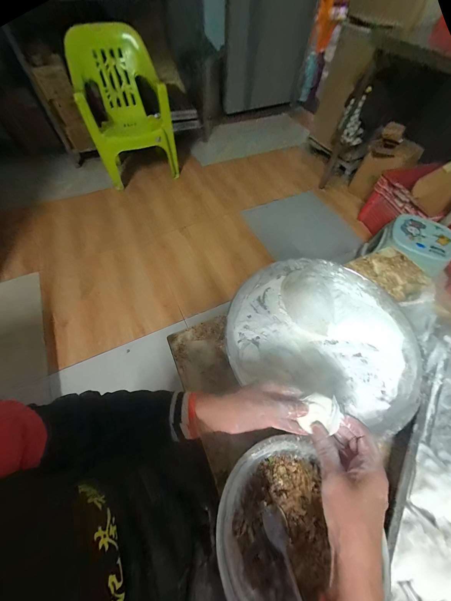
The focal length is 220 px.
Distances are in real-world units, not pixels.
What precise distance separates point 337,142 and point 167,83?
1302 millimetres

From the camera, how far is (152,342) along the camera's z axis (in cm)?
99.5

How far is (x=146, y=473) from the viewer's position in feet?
1.15

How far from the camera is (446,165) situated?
1.03 metres

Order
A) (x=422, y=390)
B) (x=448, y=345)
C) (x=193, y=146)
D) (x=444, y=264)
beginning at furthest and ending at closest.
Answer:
(x=193, y=146) > (x=444, y=264) > (x=448, y=345) > (x=422, y=390)

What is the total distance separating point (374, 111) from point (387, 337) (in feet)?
4.85

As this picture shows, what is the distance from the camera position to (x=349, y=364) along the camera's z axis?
47.1cm

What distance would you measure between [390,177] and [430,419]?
1.27 metres

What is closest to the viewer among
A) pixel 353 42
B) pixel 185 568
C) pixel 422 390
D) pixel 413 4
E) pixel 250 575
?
pixel 250 575

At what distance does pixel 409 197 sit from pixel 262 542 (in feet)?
4.64

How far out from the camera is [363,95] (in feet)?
3.77

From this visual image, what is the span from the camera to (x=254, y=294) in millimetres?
555

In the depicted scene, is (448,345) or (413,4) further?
(413,4)

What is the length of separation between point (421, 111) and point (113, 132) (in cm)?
178.8

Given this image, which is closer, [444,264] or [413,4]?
[444,264]

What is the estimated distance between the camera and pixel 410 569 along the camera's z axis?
0.31 m

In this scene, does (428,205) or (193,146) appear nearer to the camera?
(428,205)

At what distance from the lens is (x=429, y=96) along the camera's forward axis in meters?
1.19

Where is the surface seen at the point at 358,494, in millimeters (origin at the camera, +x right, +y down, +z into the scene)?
(139, 203, 229)

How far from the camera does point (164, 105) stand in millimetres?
1304

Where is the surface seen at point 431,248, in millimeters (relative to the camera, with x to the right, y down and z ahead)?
(877, -221, 928)

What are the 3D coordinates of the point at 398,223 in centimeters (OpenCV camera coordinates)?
(78.2, -35.0, 98.9)

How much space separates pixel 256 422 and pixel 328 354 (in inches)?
9.95
